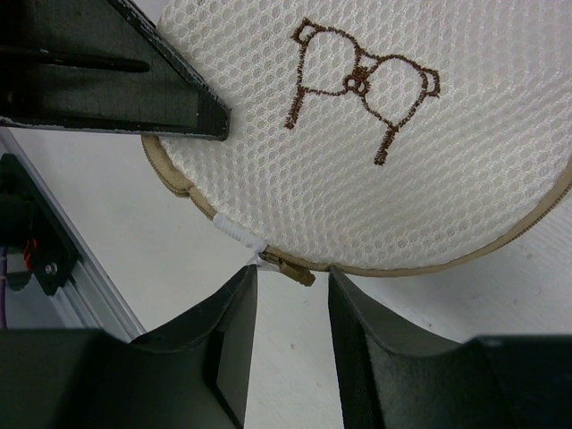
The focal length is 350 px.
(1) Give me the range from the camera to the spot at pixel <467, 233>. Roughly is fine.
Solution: Approx. 13 cm
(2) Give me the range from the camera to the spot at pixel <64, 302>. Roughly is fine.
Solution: Approx. 41 cm
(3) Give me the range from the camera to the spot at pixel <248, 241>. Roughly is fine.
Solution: Approx. 15 cm
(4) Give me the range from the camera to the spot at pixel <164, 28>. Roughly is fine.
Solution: Approx. 13 cm
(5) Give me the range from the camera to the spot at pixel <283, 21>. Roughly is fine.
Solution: Approx. 12 cm
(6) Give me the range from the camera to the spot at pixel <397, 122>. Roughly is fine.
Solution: Approx. 12 cm
